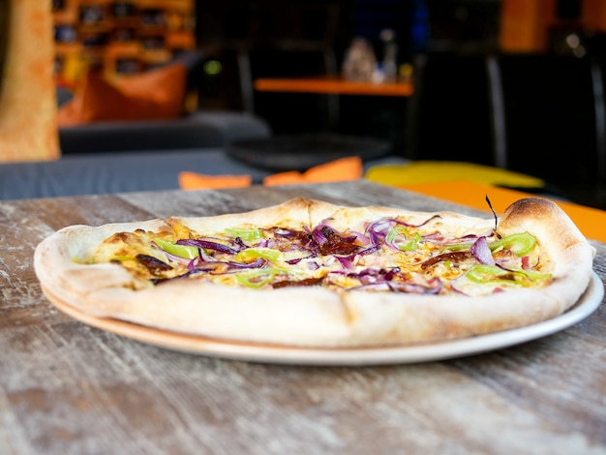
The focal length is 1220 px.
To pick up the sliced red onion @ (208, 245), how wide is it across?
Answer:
0.6 centimetres
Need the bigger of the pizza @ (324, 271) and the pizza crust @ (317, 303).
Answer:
the pizza
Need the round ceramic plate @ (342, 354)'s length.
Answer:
27.2 centimetres
